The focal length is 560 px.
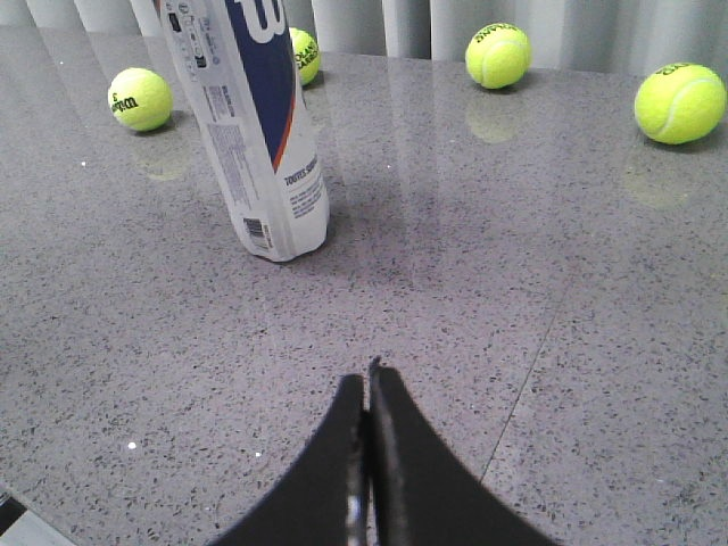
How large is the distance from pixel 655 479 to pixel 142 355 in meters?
0.296

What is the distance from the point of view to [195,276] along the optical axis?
1.377 ft

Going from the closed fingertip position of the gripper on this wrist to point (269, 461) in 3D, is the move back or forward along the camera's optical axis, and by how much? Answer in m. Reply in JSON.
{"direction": "forward", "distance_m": 0.174}

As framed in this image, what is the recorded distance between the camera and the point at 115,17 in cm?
100.2

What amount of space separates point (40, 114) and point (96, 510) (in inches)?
24.22

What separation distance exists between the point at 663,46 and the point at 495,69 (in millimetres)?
184

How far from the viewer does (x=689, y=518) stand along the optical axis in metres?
0.244

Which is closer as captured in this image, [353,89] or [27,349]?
[27,349]

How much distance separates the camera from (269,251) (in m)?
0.416

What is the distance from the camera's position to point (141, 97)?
1.979 feet

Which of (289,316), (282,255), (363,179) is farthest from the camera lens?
(363,179)

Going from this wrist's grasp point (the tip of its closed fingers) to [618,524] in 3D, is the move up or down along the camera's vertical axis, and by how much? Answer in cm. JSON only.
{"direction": "down", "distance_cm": 8.3}

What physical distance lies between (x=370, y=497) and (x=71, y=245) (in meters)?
0.461

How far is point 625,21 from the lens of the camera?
2.029 ft

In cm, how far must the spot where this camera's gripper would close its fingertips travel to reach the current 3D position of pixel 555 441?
19.7

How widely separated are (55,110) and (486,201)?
1.928 ft

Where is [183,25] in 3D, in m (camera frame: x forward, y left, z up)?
(0.308, 0.096, 0.128)

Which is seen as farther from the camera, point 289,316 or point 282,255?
point 282,255

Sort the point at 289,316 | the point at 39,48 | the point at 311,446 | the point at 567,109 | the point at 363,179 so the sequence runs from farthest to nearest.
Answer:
the point at 39,48 > the point at 567,109 > the point at 363,179 > the point at 289,316 > the point at 311,446

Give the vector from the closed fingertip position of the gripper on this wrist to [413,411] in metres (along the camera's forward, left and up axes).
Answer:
(-0.022, -0.006, 0.007)

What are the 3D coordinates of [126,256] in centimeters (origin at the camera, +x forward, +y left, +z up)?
(45.2, 18.7, 0.3)

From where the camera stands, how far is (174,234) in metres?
0.470

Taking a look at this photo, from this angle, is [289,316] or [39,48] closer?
[289,316]

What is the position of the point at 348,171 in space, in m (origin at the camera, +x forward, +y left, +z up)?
(0.521, 0.011, 0.083)

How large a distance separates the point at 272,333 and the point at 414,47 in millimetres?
515

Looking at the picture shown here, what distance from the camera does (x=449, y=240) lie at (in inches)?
16.45

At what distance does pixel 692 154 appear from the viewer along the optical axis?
1.545 feet
